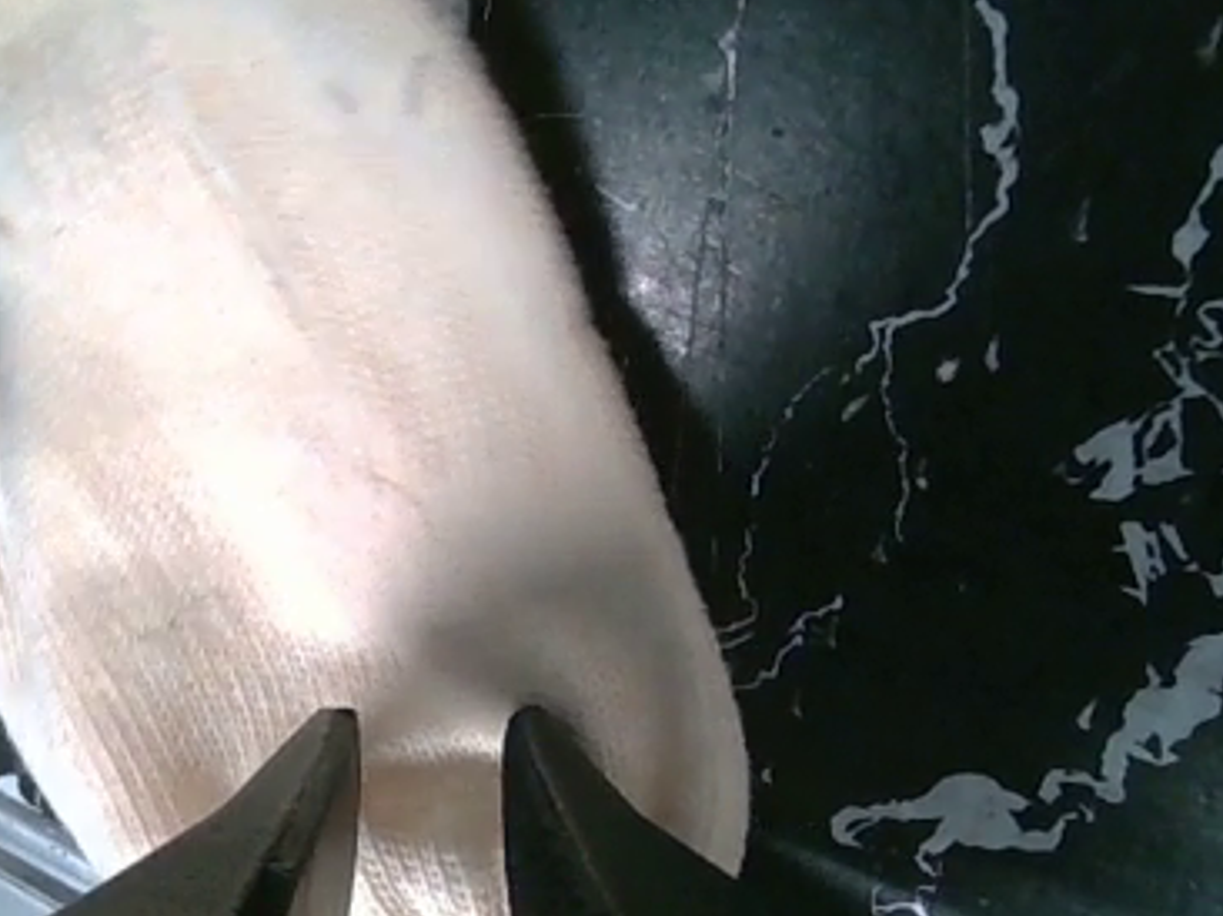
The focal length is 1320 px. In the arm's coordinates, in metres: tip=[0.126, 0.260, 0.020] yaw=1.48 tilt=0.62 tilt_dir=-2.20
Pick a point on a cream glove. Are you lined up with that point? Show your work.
Cream glove: pixel (275, 446)
Going straight down, the gripper lands at: (446, 726)
Gap right in the image ≈ -0.023 m
Gap up in the image ≈ 0.029 m
Image right, in the arm's axes = (cos(yaw), sin(yaw)) = (cos(1.48), sin(1.48)) = (0.091, 0.996)
Image up, in the arm's axes = (-sin(yaw), cos(yaw)) = (-0.996, 0.091)
Move = gap right × image right + gap up × image up = -0.023 × (0.091, 0.996) + 0.029 × (-0.996, 0.091) = (-0.031, -0.020) m
Goal = tip + move = (0.126, 0.260) + (-0.031, -0.020) = (0.095, 0.240) m
Length of the move = √((-0.031)² + (-0.020)²) = 0.037 m
Lined up (within 0.02 m)? 0.037 ≥ 0.02, so no
